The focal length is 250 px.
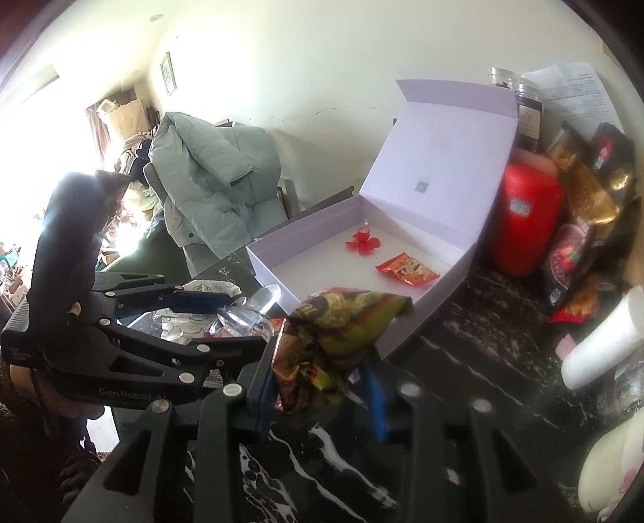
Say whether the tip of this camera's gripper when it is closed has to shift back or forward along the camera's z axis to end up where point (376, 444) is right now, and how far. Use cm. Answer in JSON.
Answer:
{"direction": "forward", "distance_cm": 5.0}

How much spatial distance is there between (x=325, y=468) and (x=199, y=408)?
0.162 m

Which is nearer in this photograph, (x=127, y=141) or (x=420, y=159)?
(x=420, y=159)

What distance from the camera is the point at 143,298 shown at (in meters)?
0.150

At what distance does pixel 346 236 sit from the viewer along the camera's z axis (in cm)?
41.7

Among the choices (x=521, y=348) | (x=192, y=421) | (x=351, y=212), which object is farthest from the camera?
(x=351, y=212)

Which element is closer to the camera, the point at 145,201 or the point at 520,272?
the point at 520,272

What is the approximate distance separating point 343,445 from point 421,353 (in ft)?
0.413

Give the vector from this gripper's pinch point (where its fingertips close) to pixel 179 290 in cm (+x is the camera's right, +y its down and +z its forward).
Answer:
(-11.3, -2.7, 4.6)

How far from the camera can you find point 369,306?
0.102m

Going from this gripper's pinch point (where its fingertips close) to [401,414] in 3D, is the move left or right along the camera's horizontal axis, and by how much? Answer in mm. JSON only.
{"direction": "right", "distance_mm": 25}

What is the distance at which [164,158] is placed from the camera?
662mm

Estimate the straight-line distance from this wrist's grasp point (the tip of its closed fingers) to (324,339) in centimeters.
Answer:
3.2

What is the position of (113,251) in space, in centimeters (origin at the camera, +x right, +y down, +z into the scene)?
(-198.3, -26.6, 176.2)

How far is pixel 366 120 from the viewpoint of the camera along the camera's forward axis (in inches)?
22.32

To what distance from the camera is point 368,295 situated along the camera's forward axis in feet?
0.344

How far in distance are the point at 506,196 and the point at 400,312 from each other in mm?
287

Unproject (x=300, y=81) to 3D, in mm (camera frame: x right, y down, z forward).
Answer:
(-61, -641, 614)

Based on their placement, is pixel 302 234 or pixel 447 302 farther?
pixel 302 234

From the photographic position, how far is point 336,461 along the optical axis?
0.567 feet

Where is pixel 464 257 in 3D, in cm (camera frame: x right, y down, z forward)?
(17.5, -2.6, 26.4)

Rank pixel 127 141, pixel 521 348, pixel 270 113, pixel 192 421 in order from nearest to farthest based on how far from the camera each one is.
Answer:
pixel 192 421 → pixel 521 348 → pixel 270 113 → pixel 127 141

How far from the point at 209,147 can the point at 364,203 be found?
2.148 feet

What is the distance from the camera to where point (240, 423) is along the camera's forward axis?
66 millimetres

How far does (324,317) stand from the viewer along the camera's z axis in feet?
0.327

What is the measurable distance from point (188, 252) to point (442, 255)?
82.2cm

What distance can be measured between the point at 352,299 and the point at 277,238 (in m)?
0.274
